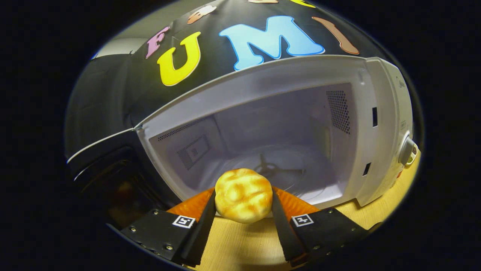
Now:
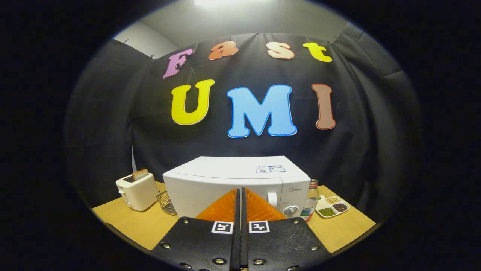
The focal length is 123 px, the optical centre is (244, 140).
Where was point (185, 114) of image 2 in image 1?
[176, 71]
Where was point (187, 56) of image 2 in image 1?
[165, 32]
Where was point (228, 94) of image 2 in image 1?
[221, 34]
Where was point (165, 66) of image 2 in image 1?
[146, 49]
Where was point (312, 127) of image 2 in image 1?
[338, 49]
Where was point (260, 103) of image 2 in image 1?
[263, 30]
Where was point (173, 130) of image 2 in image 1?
[168, 95]
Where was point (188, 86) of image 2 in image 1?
[173, 48]
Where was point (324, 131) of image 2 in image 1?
[352, 55]
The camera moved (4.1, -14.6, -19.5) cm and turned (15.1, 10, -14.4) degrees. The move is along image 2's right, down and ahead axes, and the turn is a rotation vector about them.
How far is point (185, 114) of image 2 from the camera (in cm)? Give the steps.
Match in image 1: (176, 71)
Lens distortion: too large to triangulate
Depth by eye ≈ 66.3 cm
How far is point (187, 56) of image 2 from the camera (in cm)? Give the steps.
Match in image 1: (165, 32)
Lens distortion: too large to triangulate
Depth by eye ≈ 68.7 cm
